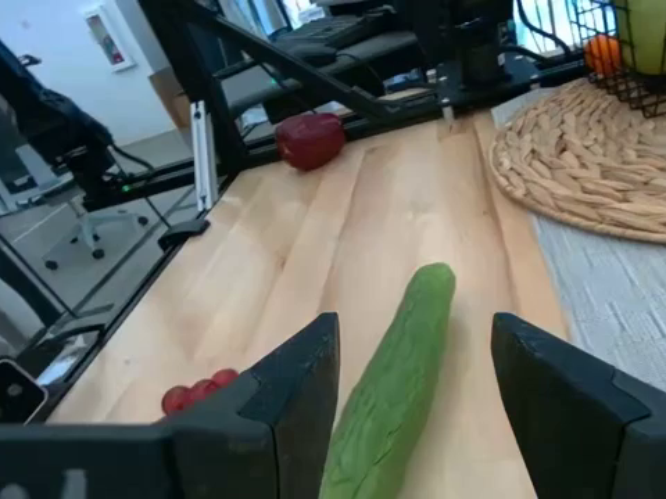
Input: Turned upside down, would this picture show the green pear on the gripper's left?
Output: yes
Input: Which would survive longer if the image were gradually cropped from the right: the cucumber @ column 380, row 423 or the green pear?
Output: the cucumber
Input: Starting at the camera, which would the arm touch after the shorter straight move, the cucumber or the green pear?
Output: the cucumber
Input: Advising a photographer using on-camera flash on two matching objects: which risks being underexposed, the cucumber or the green pear?
Output: the green pear
